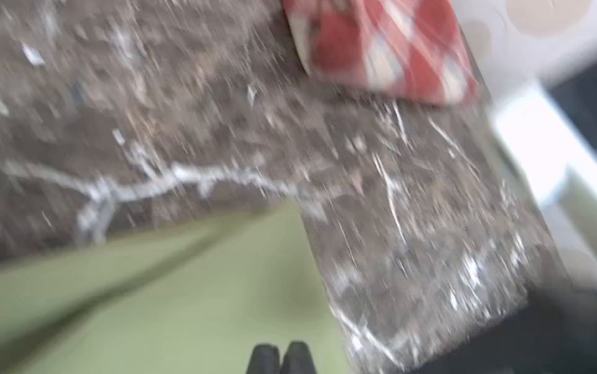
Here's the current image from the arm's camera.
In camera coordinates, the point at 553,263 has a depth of 53.0 cm.
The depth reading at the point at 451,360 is 16.6 cm.
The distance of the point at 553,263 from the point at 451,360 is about 44.2 cm.
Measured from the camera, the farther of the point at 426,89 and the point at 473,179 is the point at 473,179.
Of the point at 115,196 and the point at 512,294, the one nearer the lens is the point at 115,196.
